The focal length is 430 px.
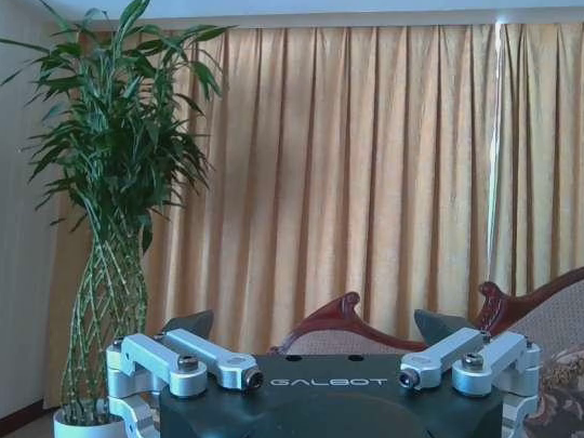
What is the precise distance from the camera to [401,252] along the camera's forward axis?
2309 mm

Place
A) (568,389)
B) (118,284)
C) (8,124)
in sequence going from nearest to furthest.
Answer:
(568,389), (118,284), (8,124)

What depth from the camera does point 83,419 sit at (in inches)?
69.06

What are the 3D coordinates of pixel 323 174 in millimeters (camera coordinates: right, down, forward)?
(180, -251, 2411)

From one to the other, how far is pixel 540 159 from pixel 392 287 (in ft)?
3.433

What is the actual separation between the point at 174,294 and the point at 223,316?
31.3 centimetres

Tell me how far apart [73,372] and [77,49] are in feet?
4.276

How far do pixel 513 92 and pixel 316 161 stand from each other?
3.704 feet

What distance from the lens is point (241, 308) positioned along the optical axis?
245.4cm

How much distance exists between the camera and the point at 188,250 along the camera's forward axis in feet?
8.184

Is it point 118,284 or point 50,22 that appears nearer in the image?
point 118,284

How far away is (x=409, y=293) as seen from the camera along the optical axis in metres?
2.294

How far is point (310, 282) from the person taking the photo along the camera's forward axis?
2392 millimetres

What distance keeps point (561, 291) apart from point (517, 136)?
94.7cm

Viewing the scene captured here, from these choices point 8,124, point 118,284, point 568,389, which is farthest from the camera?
point 8,124

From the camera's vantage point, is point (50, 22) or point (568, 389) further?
point (50, 22)

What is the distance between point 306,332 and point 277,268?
676 mm

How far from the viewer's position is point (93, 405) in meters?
1.806

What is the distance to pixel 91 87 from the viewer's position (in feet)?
5.696

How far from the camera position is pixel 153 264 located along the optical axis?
8.238ft

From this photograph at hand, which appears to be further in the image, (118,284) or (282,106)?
(282,106)

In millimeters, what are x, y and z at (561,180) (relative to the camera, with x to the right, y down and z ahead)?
(1438, -208, 2246)

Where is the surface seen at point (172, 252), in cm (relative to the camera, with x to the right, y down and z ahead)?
(-69.7, 19.6, 248.4)
